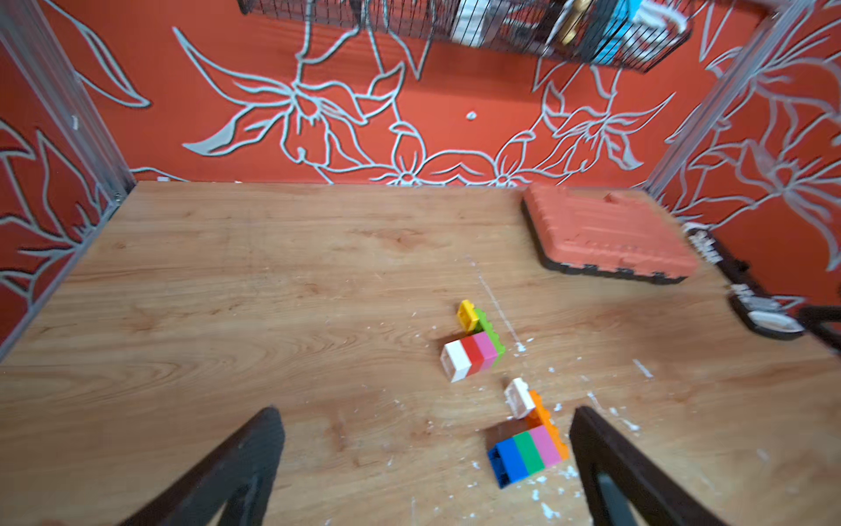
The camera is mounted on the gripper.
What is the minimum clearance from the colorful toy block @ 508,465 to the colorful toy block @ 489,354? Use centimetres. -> about 7.6 cm
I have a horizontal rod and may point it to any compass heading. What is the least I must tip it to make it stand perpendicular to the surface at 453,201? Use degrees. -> about 90°
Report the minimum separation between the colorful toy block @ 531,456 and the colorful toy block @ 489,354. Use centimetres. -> about 7.3 cm
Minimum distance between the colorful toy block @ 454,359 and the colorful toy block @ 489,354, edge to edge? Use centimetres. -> about 1.9 cm
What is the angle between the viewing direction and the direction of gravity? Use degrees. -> about 45°
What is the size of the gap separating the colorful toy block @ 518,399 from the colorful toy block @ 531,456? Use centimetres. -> about 2.3 cm
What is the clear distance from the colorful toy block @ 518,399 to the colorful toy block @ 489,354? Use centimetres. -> about 2.6 cm
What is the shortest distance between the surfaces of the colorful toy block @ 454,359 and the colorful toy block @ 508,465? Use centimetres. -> about 7.1 cm
